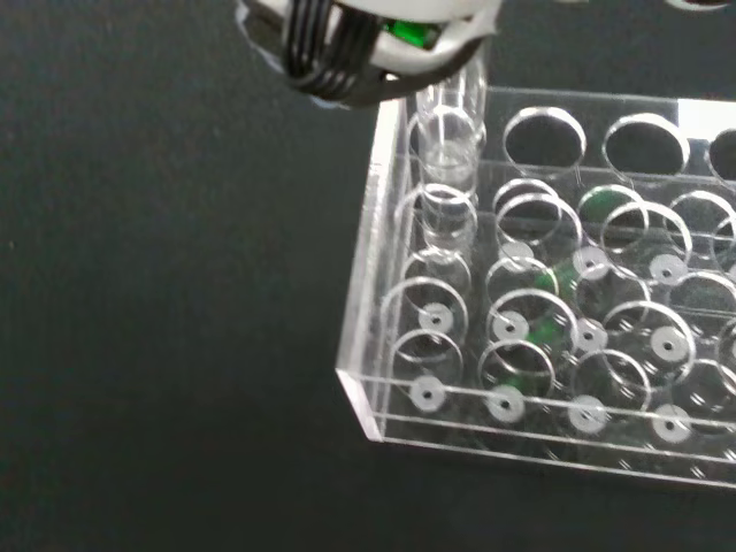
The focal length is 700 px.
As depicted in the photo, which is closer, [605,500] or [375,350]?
[375,350]

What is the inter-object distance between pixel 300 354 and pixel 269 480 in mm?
40

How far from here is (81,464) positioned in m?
0.222

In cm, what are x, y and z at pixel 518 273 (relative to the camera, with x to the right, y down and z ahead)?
(4.8, -0.1, 23.1)

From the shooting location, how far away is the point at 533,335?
0.731 feet

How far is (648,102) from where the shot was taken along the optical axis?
0.174m

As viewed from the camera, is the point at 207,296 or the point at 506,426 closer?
the point at 506,426

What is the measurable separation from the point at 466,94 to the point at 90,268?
15.5 cm

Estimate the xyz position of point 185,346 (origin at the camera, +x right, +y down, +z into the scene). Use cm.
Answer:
(-6.2, 2.3, 23.5)

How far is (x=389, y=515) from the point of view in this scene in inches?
8.22

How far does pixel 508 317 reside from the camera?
0.225m

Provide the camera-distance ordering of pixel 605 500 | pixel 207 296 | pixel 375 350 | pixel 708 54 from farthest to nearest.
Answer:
pixel 708 54 → pixel 207 296 → pixel 605 500 → pixel 375 350

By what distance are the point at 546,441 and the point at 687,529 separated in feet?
0.146

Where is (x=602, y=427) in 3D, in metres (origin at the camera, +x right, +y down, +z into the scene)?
(0.068, 0.045, 0.210)

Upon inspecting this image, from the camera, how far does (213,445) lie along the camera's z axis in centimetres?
22.1

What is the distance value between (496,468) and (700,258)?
0.313 ft

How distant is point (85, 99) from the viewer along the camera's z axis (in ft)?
0.913

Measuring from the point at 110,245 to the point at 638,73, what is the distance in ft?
0.666

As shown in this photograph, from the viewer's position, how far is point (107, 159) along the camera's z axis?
0.267 meters

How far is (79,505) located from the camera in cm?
21.7

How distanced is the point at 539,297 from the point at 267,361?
0.299 ft

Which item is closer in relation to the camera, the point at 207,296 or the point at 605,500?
the point at 605,500

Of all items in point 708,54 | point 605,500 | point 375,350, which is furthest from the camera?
point 708,54
